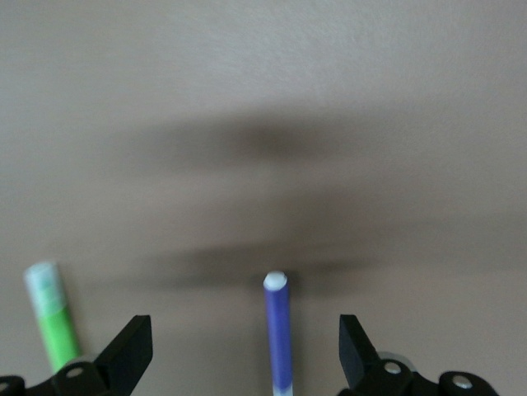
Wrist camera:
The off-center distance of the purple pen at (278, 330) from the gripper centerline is 0.7 in to the right.
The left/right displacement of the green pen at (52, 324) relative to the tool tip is 5.6 in to the left.
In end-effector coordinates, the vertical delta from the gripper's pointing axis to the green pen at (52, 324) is 1.2 in down.
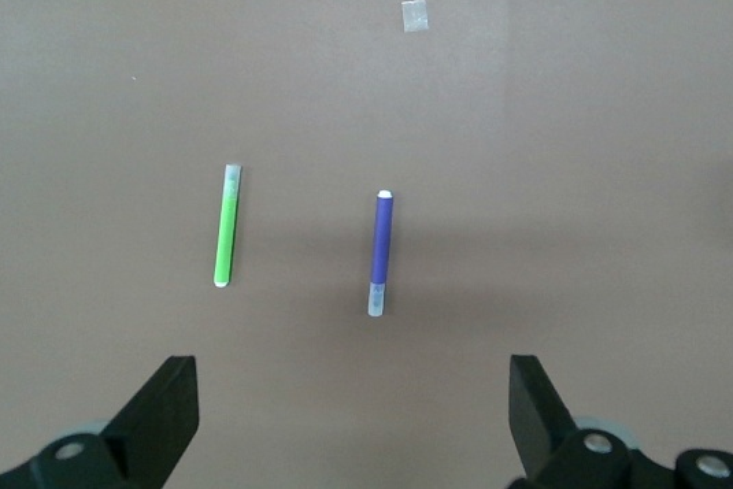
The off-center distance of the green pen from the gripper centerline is 6.4 in to the left.
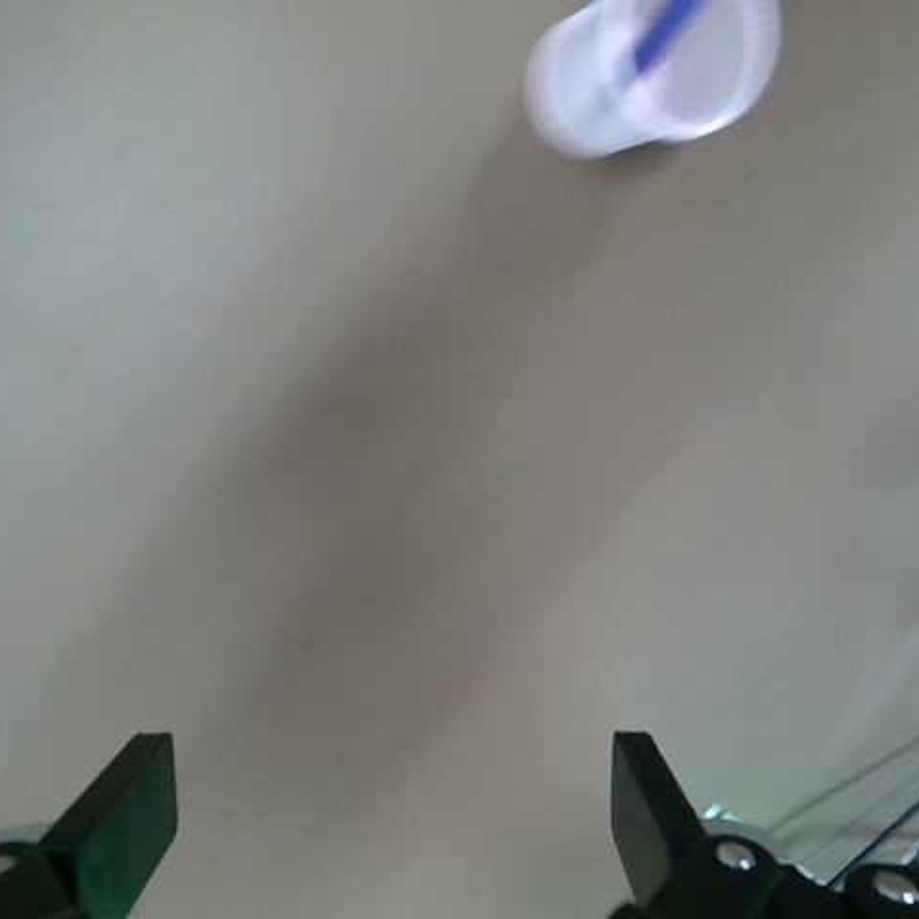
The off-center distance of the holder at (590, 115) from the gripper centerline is 3.6 in to the right.
